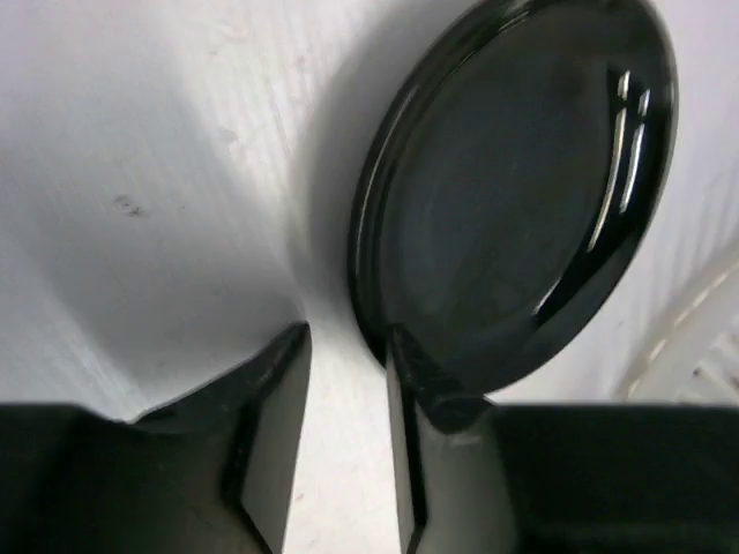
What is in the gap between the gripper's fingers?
Nothing, it's empty

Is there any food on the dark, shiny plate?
No, the plate is empty.

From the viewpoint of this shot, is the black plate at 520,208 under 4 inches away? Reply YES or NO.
NO

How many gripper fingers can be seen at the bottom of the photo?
Two

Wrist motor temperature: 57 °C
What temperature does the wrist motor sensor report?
The wrist motor sensor reports 57 °C.

